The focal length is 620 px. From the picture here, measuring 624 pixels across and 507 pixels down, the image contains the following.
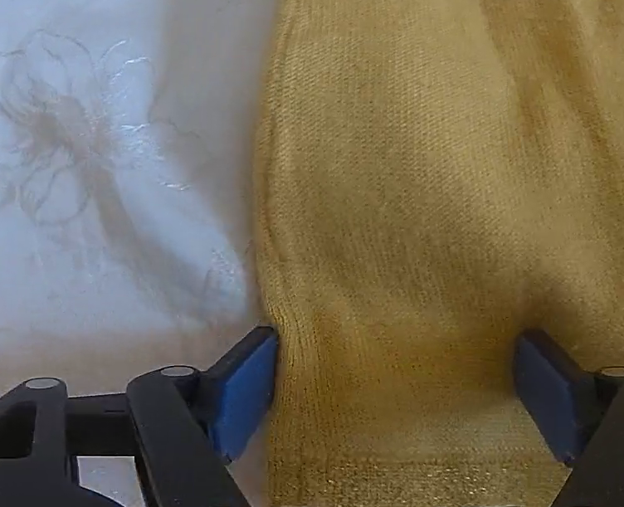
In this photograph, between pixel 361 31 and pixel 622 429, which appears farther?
pixel 361 31

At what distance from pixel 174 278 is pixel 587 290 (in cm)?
9.5

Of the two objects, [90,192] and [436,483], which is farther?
[90,192]

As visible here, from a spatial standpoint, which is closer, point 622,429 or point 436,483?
point 622,429

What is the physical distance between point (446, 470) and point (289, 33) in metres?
0.11

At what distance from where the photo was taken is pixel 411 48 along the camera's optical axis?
0.488ft

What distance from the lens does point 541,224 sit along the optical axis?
13.4 cm

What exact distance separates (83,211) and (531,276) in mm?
109

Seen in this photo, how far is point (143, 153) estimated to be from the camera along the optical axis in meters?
0.15

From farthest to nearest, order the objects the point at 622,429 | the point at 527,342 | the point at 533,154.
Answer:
the point at 533,154 → the point at 527,342 → the point at 622,429

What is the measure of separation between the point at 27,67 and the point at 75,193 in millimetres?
46

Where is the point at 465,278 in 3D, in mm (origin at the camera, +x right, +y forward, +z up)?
(34, 135, -6)

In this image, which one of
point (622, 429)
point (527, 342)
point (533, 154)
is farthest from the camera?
point (533, 154)

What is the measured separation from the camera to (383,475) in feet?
0.42

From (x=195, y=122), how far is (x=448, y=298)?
0.08 meters

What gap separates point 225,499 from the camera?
0.07m

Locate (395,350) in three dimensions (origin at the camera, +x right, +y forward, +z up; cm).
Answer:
(1.8, 13.5, -2.2)

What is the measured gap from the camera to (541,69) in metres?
0.15

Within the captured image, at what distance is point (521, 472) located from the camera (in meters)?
0.12

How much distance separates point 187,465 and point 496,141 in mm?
104

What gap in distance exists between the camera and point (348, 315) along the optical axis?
0.14 m

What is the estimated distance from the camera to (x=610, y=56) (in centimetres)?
14.9

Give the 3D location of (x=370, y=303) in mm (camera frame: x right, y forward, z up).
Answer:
(13, 138, -11)
